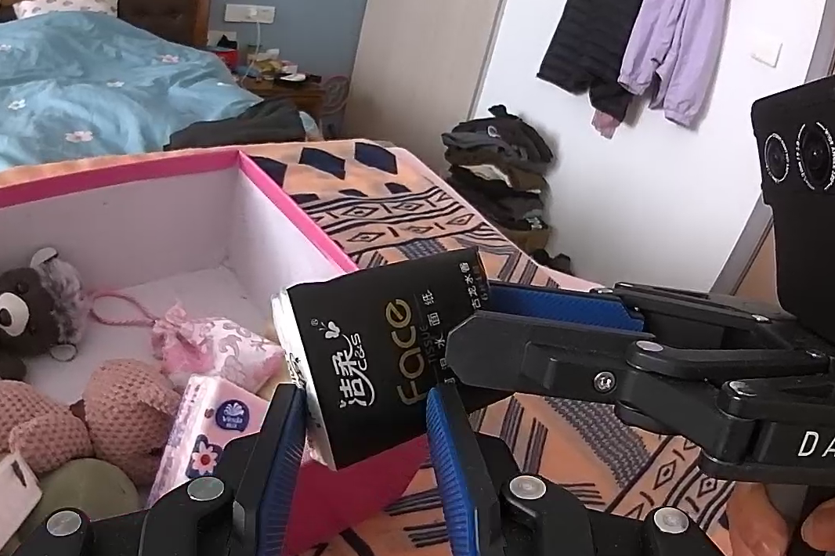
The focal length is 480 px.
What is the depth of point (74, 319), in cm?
26.1
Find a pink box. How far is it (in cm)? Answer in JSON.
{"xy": [54, 189], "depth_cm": 25.7}
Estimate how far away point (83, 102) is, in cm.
93.1
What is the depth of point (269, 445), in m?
0.09
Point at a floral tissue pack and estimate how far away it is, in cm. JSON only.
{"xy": [211, 420], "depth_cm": 19.6}
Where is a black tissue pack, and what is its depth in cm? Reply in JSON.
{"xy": [379, 362], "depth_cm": 12.1}
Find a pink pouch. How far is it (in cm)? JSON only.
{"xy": [211, 342], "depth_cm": 26.5}
